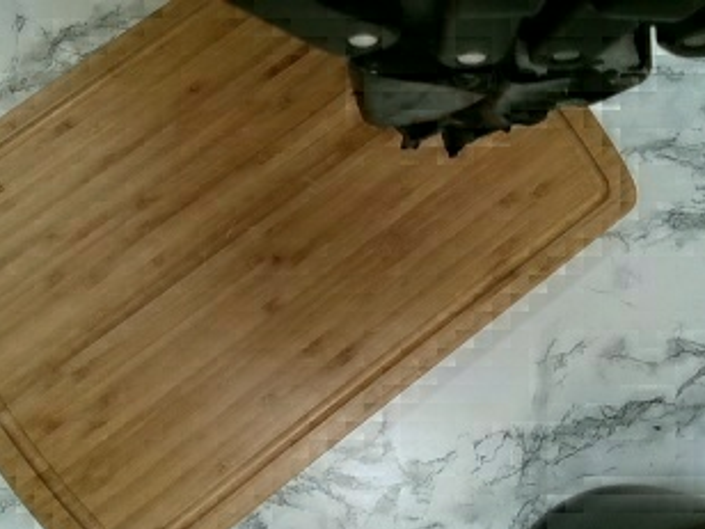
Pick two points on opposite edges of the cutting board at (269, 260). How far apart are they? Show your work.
True span ~ 29.4 cm
Opposite edges: (104, 47), (382, 405)
Span in pixels = sqrt((382 - 104)**2 + (405 - 47)**2) = 453 px
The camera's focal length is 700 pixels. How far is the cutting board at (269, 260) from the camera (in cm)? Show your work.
Depth = focal length * true span / span in pixels = 700 * 29.4 / 453 = 45.4 cm
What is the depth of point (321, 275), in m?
0.43
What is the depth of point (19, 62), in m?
0.49
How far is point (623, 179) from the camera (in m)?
0.45
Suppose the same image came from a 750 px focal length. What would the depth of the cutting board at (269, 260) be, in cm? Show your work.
Depth = focal length * true span / span in pixels = 750 * 29.4 / 453 = 48.7 cm
